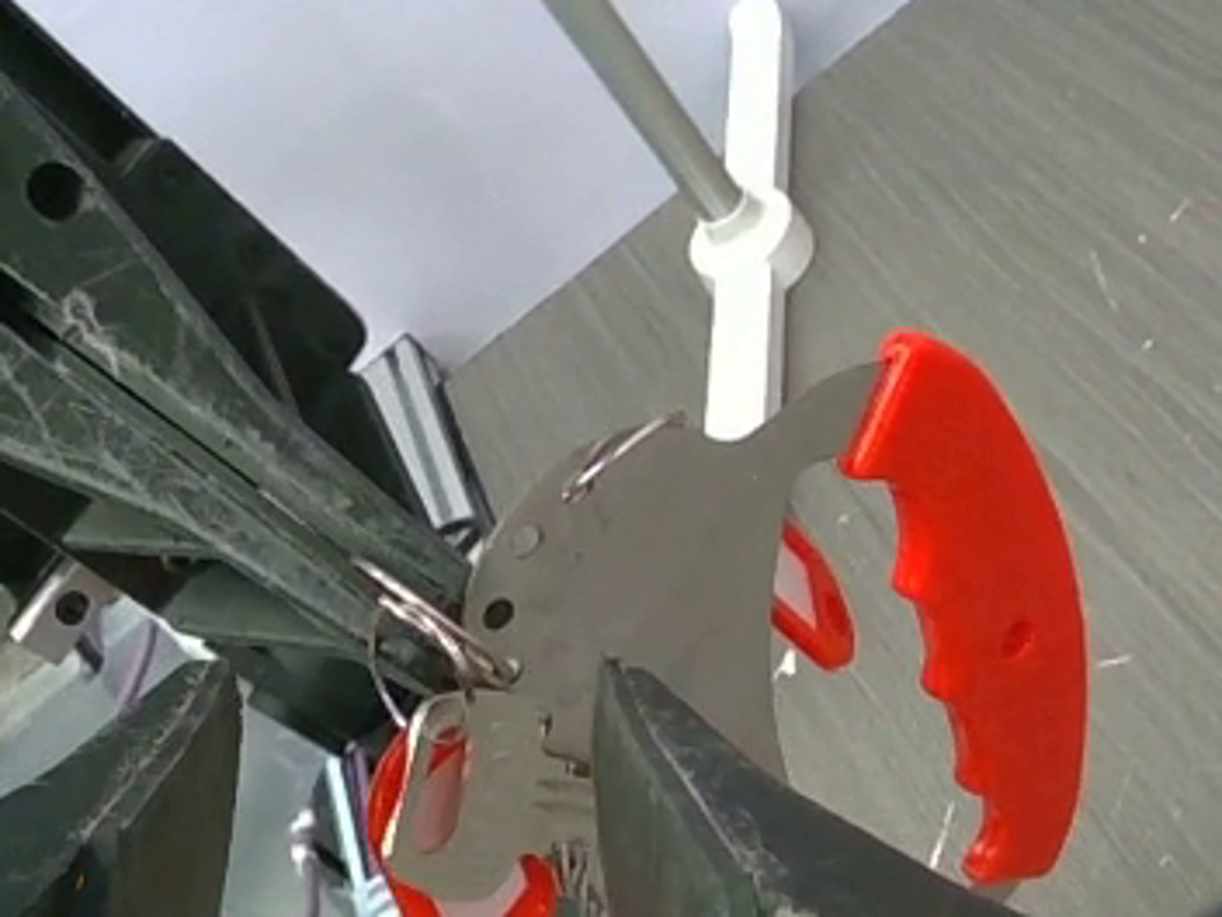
### Can I get the width of the silver key at pixel 494,811 (meters)? Roughly is fine. Just the number.
0.02

### How far away from the viewer does the silver key at pixel 494,811 sit (meters)? Roughly is fine. Just the number.
0.16

